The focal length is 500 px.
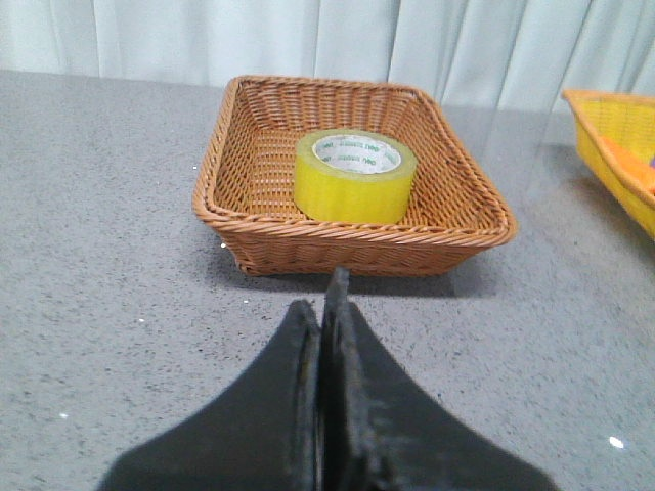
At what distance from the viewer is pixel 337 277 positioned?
12.8cm

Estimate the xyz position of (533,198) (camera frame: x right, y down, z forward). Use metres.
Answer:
(0.228, -0.026, 0.559)

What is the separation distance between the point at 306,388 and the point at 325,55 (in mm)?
726

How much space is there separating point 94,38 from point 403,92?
0.449 metres

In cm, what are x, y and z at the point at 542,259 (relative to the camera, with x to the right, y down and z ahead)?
(19.5, 3.3, 45.8)

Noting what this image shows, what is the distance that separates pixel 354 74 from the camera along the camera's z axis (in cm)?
77.6

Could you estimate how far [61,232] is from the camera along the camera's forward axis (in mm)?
419

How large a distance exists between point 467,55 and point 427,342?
56.1 cm

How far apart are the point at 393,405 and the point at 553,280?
1.321 ft

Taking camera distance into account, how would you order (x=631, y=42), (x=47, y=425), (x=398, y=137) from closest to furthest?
(x=47, y=425)
(x=398, y=137)
(x=631, y=42)

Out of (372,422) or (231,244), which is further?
(231,244)

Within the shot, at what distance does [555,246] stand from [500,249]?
0.190ft

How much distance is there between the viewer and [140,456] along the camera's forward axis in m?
0.059

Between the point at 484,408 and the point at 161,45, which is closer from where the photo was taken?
the point at 484,408

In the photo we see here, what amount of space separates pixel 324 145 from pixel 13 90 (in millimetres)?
475

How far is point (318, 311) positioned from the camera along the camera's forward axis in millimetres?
368

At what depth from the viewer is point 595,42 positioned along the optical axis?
2.556 ft

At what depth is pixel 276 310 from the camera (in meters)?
0.364

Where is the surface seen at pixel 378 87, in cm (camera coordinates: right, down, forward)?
(6.1, -16.7, 61.9)

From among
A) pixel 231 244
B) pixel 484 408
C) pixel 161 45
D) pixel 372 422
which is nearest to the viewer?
pixel 372 422

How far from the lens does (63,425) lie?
274 mm

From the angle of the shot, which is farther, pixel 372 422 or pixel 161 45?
pixel 161 45

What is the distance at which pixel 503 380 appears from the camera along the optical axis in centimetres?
33.1
